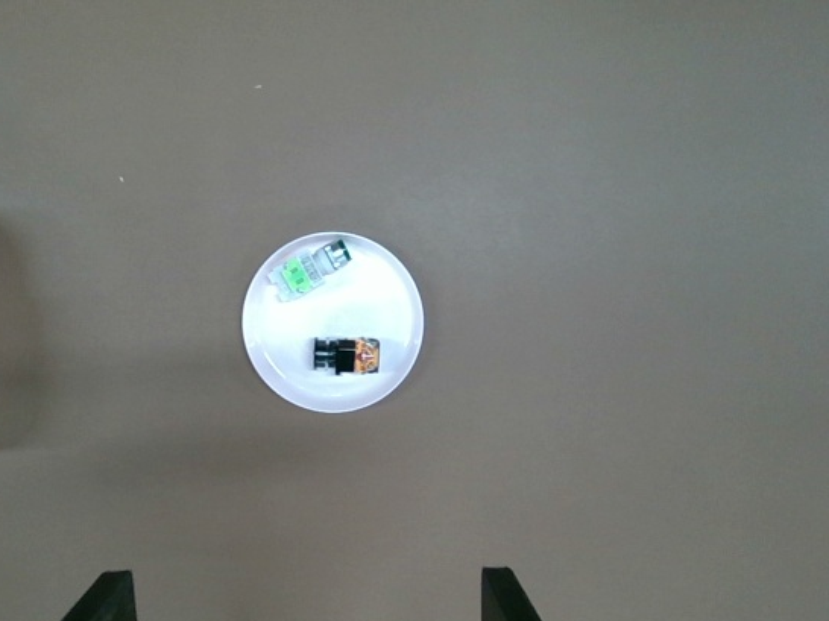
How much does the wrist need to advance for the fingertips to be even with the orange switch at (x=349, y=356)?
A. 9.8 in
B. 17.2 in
B
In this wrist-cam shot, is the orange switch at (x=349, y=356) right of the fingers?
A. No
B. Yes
B
